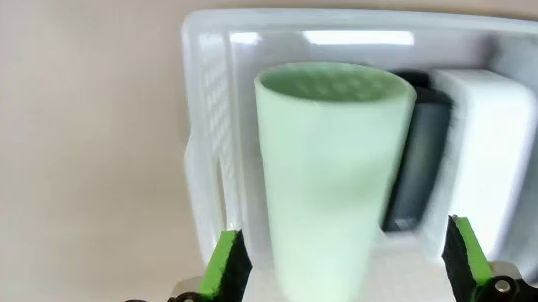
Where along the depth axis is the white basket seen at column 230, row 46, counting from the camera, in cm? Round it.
I'd say 23 cm.
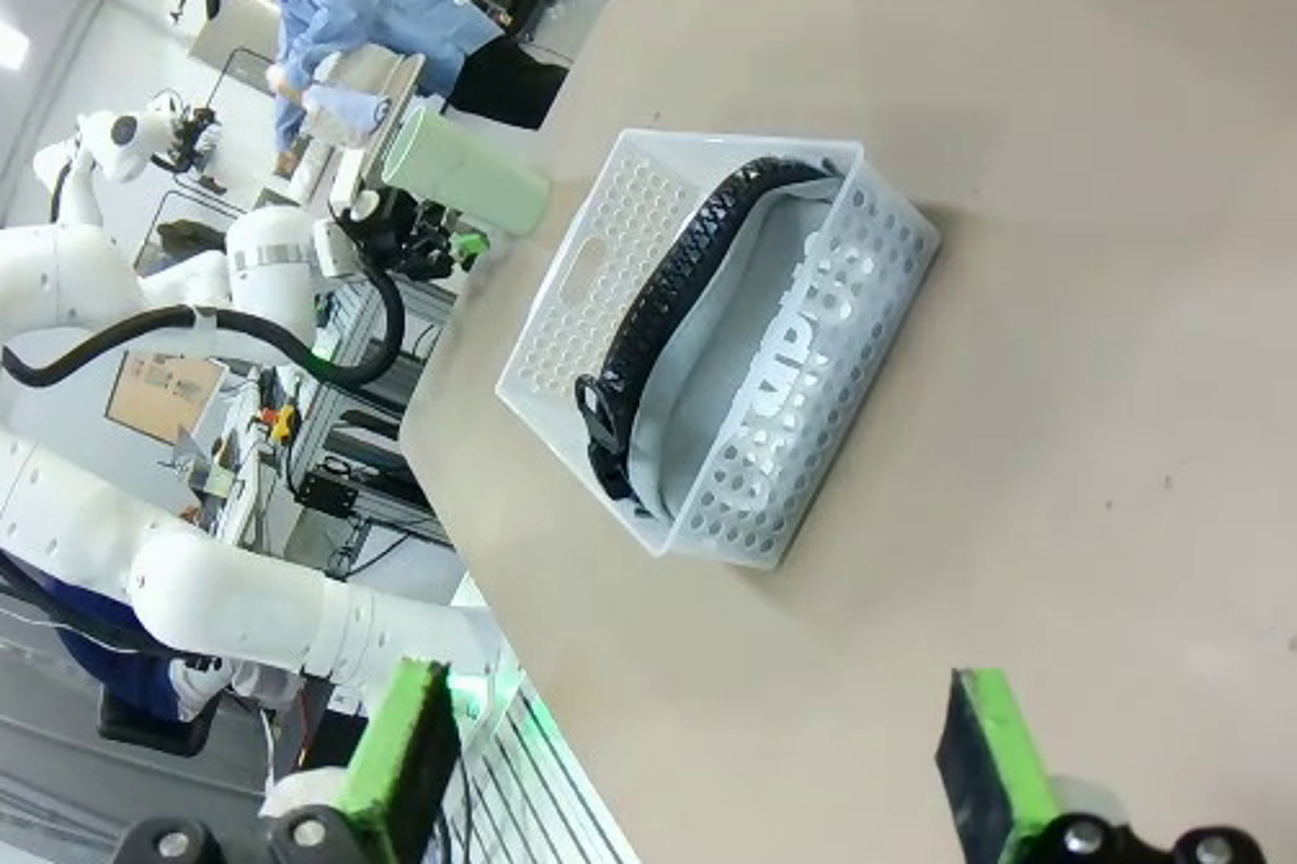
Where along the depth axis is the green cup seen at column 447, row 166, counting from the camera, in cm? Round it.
I'd say 89 cm.
